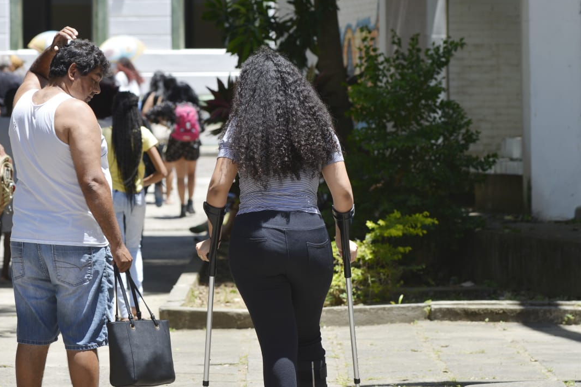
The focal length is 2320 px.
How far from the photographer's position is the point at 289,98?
34.3ft

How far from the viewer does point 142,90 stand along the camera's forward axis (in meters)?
50.3

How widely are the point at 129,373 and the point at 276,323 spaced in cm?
77

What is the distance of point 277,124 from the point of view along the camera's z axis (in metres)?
10.3

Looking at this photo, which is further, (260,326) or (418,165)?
(418,165)

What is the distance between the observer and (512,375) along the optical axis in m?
14.1

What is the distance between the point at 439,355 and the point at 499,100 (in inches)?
531

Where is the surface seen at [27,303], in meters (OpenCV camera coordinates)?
(-1.24, 0.52, 10.96)

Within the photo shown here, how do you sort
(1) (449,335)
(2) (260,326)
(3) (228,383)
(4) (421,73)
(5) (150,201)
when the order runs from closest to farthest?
(2) (260,326), (3) (228,383), (1) (449,335), (4) (421,73), (5) (150,201)

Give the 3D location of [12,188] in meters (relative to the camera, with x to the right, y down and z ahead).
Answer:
(-1.98, -0.04, 16.49)

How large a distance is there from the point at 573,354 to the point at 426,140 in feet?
18.0

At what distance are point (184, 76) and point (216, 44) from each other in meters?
8.76

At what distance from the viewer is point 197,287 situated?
21.4m

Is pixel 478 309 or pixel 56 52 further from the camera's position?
pixel 478 309

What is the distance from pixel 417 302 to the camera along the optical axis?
19693 millimetres

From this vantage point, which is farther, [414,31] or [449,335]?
[414,31]

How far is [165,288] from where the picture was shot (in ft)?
74.4

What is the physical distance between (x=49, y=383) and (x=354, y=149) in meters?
7.91

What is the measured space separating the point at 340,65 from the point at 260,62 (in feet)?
46.4

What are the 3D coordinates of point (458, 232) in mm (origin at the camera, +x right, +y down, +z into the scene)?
(1556, 362, 21476)

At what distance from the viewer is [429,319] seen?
60.3ft

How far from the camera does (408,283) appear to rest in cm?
2207

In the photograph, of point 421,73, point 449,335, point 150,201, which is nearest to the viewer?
point 449,335
